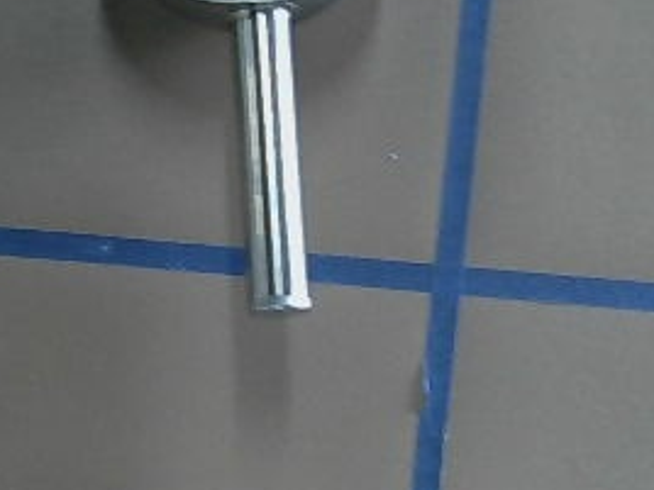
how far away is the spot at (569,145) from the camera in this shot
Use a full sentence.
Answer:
The camera is separated from the spot at (569,145) by 406 mm.
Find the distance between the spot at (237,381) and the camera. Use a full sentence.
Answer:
Looking through the camera, the spot at (237,381) is about 389 mm away.
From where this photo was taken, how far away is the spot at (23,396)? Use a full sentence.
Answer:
The camera is separated from the spot at (23,396) by 382 mm.
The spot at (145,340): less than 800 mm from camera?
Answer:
Yes
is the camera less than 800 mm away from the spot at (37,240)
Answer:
Yes
